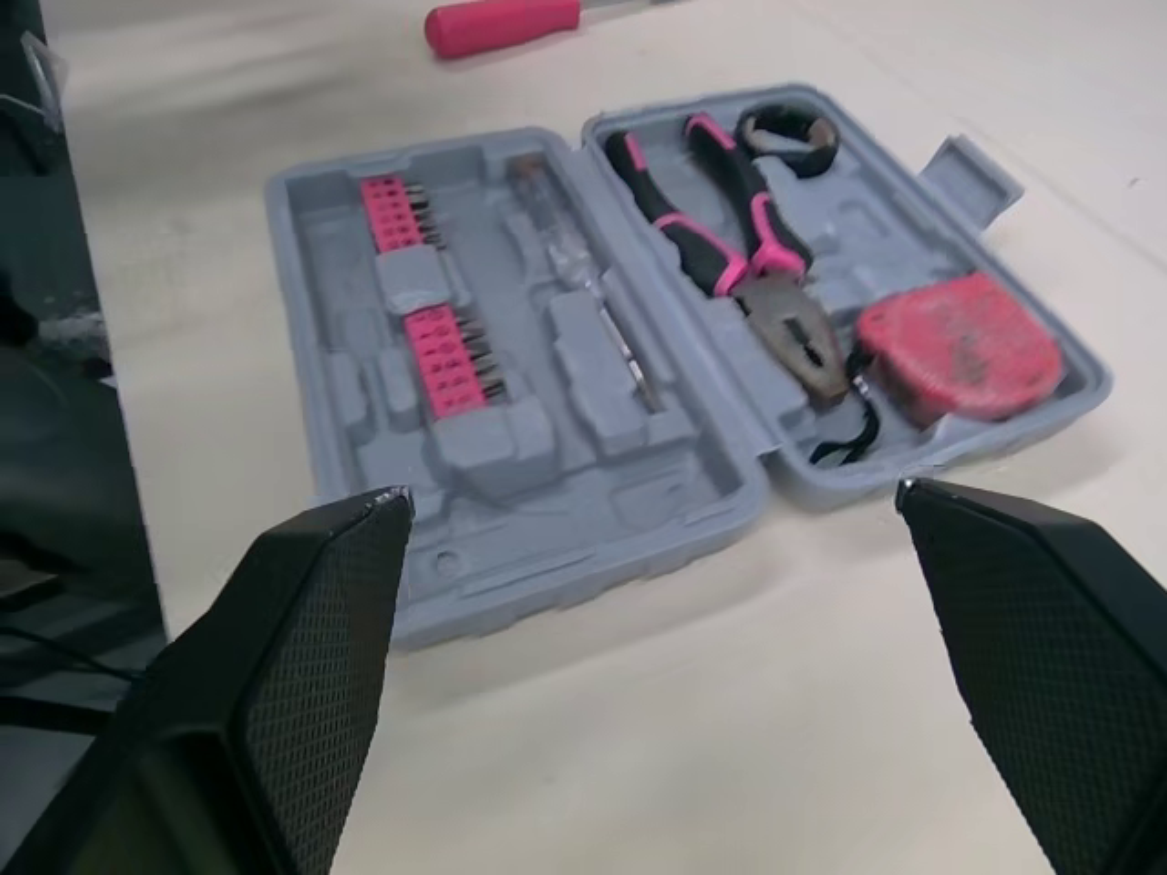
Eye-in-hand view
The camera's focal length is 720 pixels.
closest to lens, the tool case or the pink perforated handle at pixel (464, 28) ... The tool case.
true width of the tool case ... 250 mm.
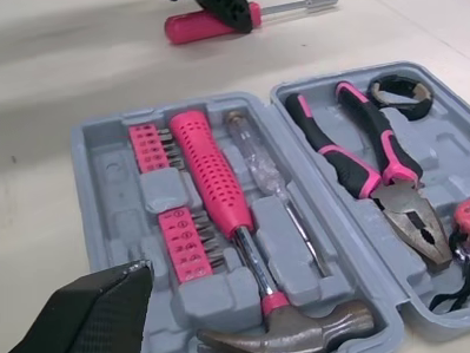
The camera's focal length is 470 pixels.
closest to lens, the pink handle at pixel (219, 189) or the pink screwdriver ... The pink handle.
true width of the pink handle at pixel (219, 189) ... 22 mm.
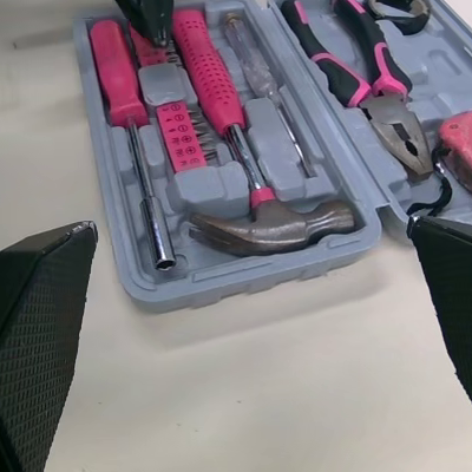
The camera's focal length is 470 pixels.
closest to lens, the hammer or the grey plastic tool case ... The hammer.
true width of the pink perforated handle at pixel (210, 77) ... 21 mm.
